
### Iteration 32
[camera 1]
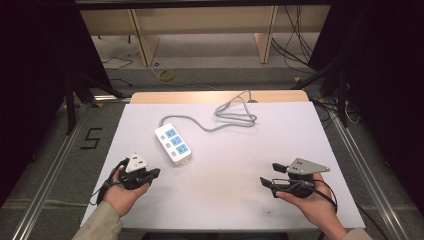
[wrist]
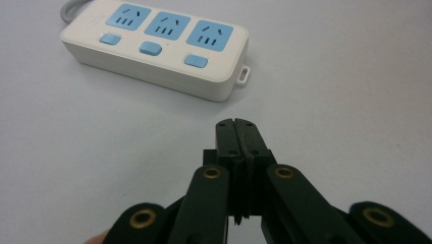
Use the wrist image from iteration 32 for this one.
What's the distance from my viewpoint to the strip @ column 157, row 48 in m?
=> 0.187
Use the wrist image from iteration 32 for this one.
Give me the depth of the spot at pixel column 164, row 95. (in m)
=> 0.203

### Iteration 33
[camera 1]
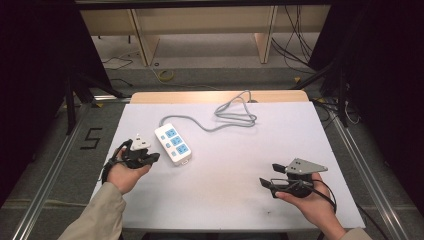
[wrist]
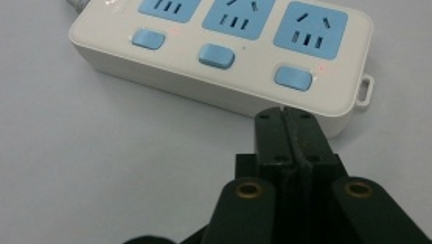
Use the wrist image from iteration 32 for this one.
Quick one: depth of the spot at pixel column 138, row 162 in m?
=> 0.173
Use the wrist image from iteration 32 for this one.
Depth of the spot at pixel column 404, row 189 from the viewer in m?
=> 0.162
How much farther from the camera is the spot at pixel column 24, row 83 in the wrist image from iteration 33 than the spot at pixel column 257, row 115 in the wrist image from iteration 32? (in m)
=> 0.037
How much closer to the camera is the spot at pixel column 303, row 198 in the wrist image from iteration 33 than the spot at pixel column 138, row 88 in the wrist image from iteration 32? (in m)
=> 0.129
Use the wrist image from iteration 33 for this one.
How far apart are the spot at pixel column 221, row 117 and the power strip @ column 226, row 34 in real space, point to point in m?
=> 0.047
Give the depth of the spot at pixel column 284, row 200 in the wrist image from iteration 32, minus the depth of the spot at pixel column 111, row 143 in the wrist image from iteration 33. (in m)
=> -0.141
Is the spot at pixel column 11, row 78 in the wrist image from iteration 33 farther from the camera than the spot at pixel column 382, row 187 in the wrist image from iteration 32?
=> yes
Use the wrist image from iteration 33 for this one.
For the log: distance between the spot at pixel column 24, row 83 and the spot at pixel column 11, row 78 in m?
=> 0.010
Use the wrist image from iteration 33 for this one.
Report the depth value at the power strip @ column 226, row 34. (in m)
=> 0.184
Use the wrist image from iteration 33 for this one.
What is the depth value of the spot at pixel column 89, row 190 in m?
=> 0.191
